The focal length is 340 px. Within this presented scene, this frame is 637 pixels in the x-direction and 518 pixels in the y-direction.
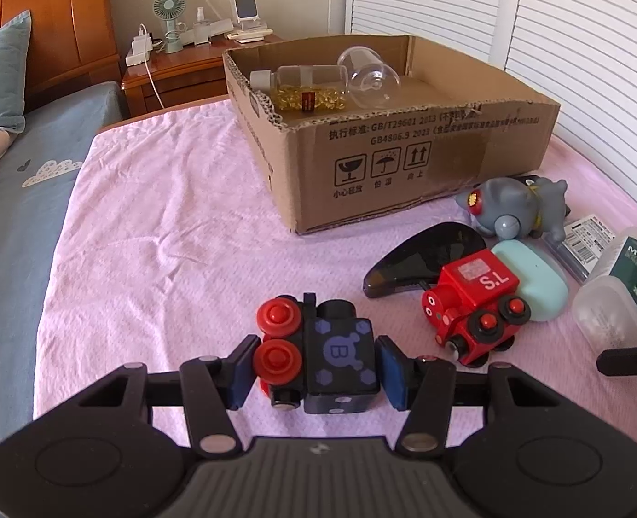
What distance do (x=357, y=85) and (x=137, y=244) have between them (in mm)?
236

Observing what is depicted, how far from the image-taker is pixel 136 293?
0.600ft

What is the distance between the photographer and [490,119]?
0.204 metres

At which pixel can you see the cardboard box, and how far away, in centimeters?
(414,159), 20.6 centimeters

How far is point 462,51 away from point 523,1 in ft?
0.833

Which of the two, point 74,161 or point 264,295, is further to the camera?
point 74,161

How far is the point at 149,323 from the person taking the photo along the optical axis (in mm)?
172

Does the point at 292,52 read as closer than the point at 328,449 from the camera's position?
No

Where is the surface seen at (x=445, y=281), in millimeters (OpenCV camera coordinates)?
(65, 11, 167)

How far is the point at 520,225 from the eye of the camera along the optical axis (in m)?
0.188

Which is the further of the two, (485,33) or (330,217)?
(485,33)

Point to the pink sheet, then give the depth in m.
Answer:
(161, 228), 0.221 m

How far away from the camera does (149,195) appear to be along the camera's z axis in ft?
0.816

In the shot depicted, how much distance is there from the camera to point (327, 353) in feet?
0.425

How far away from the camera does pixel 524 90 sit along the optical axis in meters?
0.252

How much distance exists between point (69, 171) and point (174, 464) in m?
0.579

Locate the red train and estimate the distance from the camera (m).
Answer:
(474, 316), 0.146 m

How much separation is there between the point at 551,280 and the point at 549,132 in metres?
0.160

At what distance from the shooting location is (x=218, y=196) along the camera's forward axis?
247 millimetres

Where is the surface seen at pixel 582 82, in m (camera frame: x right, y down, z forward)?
(0.464, -0.312, 0.407)
